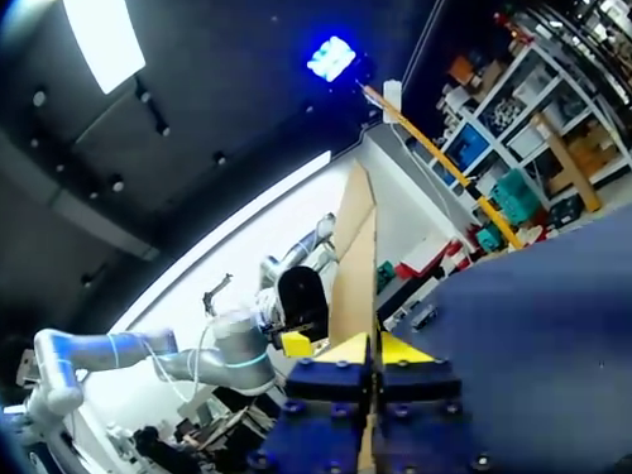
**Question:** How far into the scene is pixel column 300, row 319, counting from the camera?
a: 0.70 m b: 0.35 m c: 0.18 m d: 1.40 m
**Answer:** b

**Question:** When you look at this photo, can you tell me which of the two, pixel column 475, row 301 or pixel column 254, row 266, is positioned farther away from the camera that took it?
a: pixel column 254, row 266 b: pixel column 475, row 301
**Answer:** a

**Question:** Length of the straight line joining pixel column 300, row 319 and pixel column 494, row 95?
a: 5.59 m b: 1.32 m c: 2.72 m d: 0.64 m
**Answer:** c

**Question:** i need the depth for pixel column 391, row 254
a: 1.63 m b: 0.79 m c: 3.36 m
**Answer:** c

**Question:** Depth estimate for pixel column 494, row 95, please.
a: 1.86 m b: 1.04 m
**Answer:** a

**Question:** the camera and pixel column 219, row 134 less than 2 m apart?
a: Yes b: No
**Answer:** b

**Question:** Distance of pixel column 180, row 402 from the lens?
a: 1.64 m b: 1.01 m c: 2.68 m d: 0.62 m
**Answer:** c

